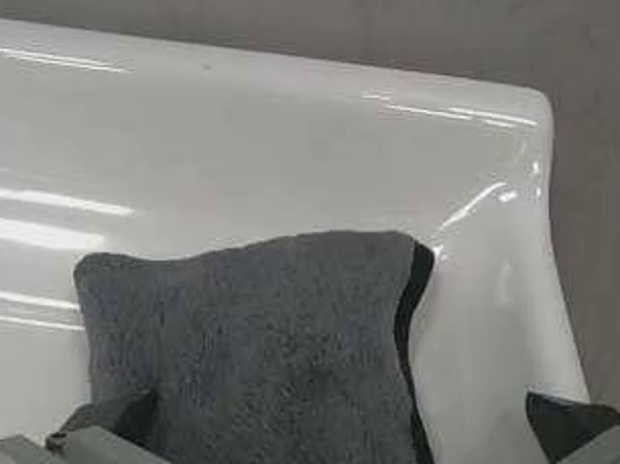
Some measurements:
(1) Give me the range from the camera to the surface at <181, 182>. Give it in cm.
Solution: roughly 29.1 cm
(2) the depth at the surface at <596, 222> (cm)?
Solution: roughly 35.2 cm
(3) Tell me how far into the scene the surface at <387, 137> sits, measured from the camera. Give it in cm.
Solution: roughly 28.6 cm
